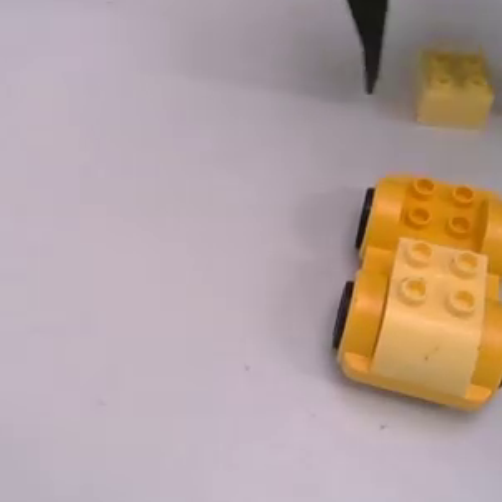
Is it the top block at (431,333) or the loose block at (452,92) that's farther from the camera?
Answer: The more distant is the loose block.
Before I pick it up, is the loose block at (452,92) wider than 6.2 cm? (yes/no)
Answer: no
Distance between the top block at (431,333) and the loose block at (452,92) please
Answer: Roughly 0.144 m.
